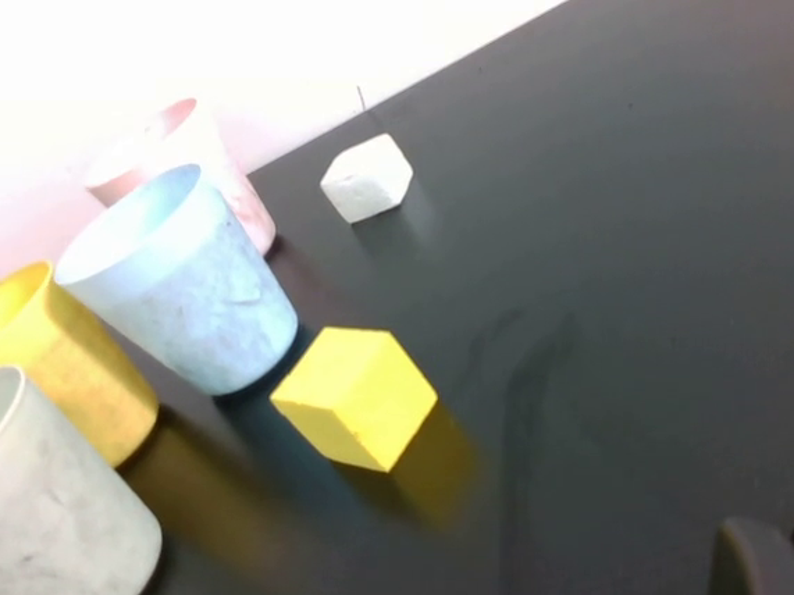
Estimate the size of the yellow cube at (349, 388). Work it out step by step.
Actual span ≈ 4.5 cm
Opposite edges: (305, 353), (411, 437)
Span in the image = √((411 − 305)² + (437 − 353)²) = 135 px
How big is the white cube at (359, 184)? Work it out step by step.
Actual span ≈ 4.1 cm
Opposite edges: (330, 199), (406, 161)
Span in the image = √((406 − 330)² + (199 − 161)²) = 85 px
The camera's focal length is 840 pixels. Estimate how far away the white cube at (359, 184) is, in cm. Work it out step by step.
Distance = focal length × actual span ÷ span in the image = 840 × 4.1 ÷ 85 = 40.5 cm
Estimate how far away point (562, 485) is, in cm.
22.8
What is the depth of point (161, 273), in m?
0.306
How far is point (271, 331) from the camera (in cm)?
34.5
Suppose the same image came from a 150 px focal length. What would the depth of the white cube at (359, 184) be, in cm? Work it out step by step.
Distance = focal length × actual span ÷ span in the image = 150 × 4.1 ÷ 85 = 7.2 cm
